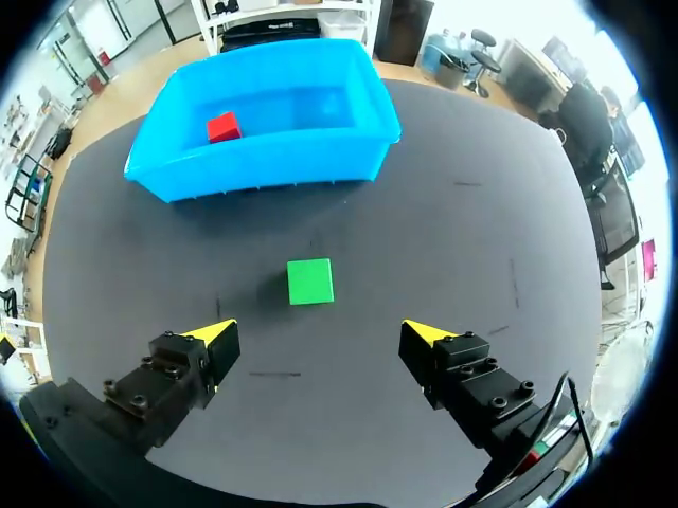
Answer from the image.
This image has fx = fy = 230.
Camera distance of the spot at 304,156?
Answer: 0.156 m
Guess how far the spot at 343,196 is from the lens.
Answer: 0.198 m
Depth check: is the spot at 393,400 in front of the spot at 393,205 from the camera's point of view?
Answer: yep
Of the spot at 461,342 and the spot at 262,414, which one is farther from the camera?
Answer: the spot at 262,414
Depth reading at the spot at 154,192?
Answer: 0.162 m
